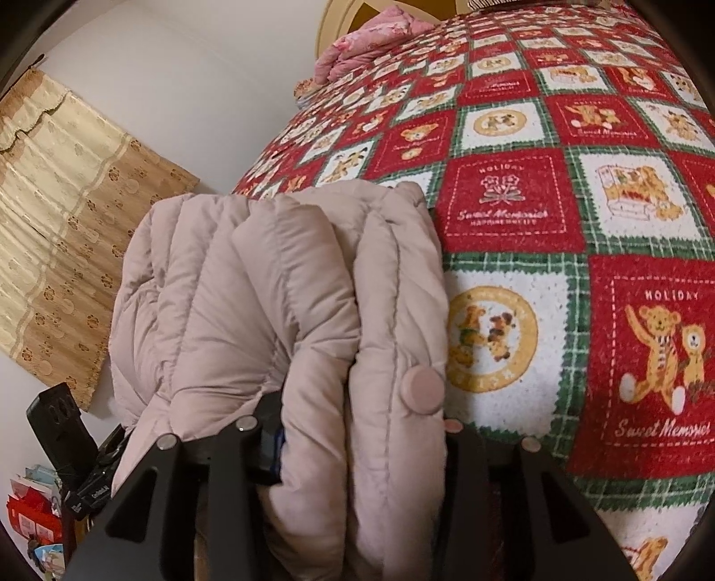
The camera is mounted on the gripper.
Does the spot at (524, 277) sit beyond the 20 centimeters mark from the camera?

no

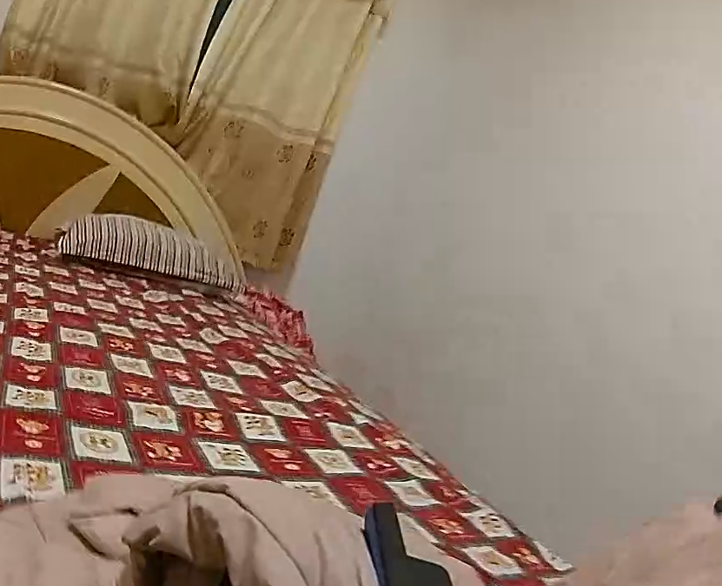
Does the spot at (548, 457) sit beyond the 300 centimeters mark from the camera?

no

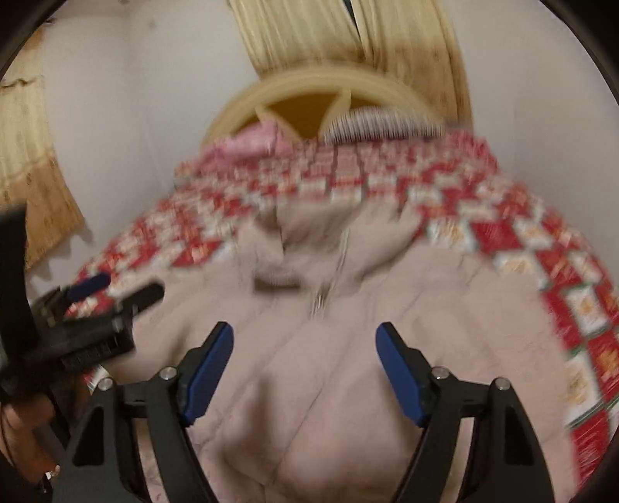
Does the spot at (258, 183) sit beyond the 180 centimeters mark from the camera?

no

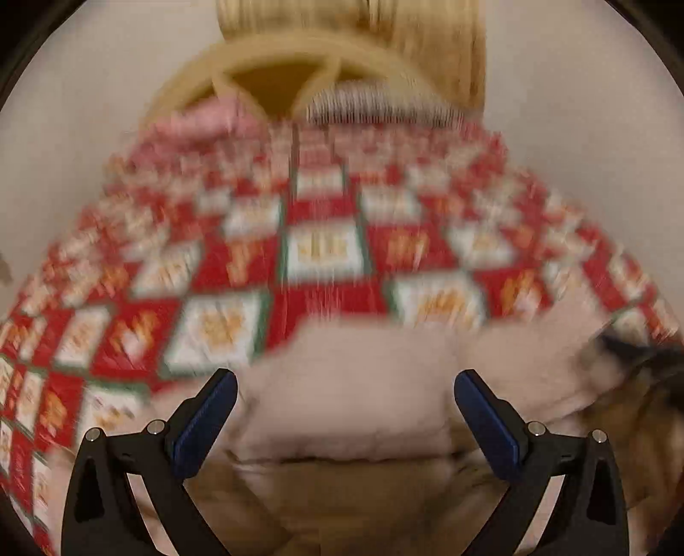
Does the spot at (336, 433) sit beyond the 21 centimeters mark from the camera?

no

